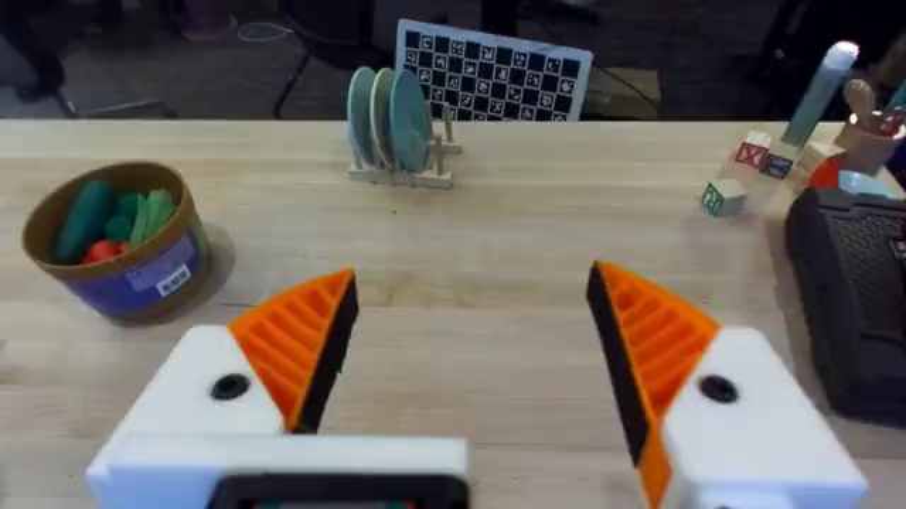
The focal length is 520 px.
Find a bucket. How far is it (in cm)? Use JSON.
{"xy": [136, 284], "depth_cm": 45.6}
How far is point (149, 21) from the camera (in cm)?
308.8
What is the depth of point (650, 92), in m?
2.304
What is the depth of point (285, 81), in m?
2.638
